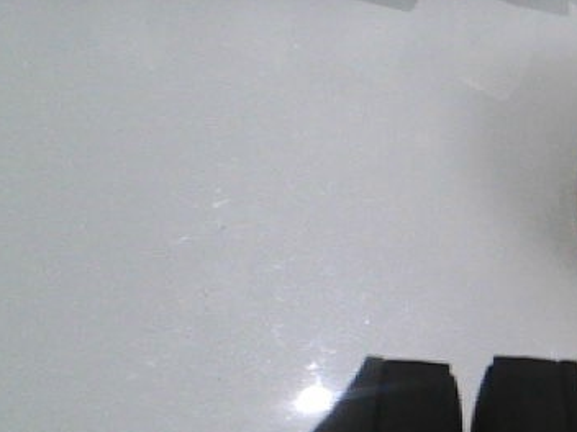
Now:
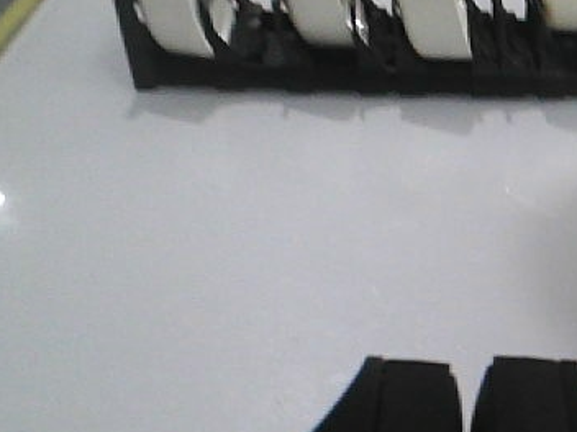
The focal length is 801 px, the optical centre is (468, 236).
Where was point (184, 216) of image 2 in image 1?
[103, 98]
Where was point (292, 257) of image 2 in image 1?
[224, 142]
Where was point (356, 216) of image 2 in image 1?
[293, 98]
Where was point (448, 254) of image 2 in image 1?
[392, 138]
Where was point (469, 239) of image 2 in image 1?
[414, 122]
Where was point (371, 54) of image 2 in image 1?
out of view
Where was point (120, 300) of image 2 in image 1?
[36, 189]
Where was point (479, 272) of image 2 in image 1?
[425, 156]
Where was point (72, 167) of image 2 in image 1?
out of view
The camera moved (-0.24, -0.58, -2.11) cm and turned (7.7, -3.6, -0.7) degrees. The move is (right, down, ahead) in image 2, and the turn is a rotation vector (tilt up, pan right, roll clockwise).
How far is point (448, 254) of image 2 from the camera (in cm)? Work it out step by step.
Same point in image 1: (392, 138)
Lens distortion: small
Corrected for the turn = (392, 138) rotated by (-7.7, 3.6, 0.7) degrees = (444, 246)
Parallax in y = 246 - 254 = -8 px, too small to triangulate
Depth ≈ 53.5 cm
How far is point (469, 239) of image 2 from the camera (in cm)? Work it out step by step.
Same point in image 1: (414, 122)
Lens distortion: small
Corrected for the turn = (414, 122) rotated by (-7.7, 3.6, 0.7) degrees = (465, 230)
Parallax in y = 230 - 239 = -9 px, too small to triangulate
Depth ≈ 54.8 cm
